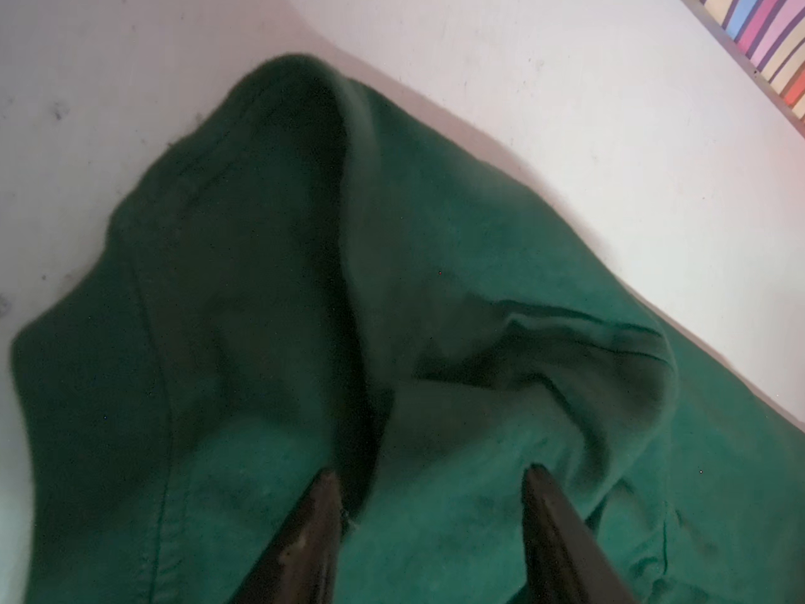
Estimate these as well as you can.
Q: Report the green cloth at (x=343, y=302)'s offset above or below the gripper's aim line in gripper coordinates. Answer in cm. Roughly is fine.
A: 2 centimeters up
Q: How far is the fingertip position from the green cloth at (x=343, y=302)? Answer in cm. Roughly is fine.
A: 5 centimeters
